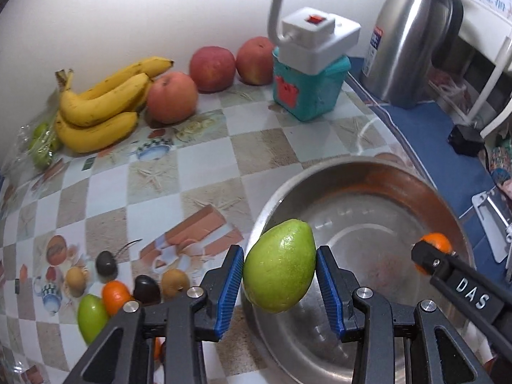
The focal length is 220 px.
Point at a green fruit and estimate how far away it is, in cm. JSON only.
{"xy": [280, 264], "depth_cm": 10.1}
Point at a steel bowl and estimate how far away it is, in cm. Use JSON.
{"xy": [365, 208], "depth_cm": 22.1}
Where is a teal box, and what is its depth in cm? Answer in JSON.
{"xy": [308, 97], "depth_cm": 24.7}
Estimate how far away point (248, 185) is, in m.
0.228
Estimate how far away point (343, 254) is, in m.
0.198
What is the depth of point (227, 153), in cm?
24.6
